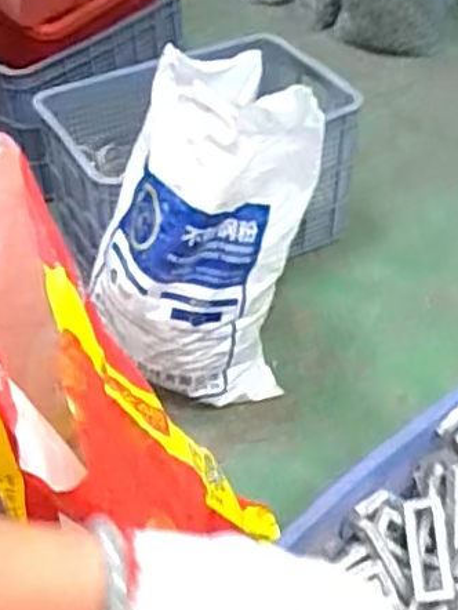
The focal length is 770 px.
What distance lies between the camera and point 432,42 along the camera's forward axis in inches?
89.00

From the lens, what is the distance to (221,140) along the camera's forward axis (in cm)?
100.1

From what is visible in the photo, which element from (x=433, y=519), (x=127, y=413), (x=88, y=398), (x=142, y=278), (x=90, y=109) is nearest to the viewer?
(x=88, y=398)

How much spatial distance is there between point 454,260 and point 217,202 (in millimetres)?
664

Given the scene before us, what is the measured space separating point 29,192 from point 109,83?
892mm

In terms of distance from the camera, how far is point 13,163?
2.476 feet

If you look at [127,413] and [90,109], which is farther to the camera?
[90,109]

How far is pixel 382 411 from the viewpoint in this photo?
4.056 ft

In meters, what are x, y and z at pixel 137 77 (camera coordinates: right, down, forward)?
(-0.180, -0.427, 1.567)

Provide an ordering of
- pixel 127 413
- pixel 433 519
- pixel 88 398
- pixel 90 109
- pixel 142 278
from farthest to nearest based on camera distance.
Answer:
pixel 90 109, pixel 142 278, pixel 433 519, pixel 127 413, pixel 88 398

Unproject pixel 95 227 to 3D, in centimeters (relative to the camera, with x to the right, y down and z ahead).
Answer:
(-23.3, -12.8, 136.6)

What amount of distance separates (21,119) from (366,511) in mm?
1163

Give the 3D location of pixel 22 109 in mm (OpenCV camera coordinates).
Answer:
(-420, -385, 1627)

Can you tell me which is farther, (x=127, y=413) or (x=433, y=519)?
(x=433, y=519)

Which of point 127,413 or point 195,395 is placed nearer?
point 127,413

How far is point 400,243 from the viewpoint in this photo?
155.4cm

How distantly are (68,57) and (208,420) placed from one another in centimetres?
82.6

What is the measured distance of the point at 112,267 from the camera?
1184 mm

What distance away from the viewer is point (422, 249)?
1.547 metres

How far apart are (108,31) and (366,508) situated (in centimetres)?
121.6

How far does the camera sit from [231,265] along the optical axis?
112.6 cm

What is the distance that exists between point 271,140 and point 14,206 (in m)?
0.360

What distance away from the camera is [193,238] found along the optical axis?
1.058 meters
